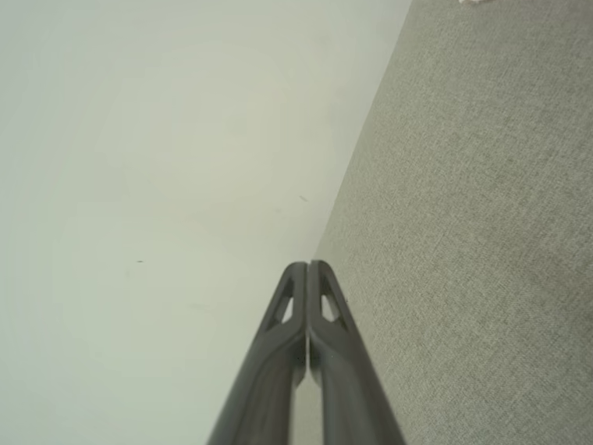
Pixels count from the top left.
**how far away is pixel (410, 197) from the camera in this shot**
Approximately 29.4 cm.

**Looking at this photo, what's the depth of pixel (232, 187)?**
Approximately 53.7 cm.

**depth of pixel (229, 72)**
Approximately 49.1 cm.

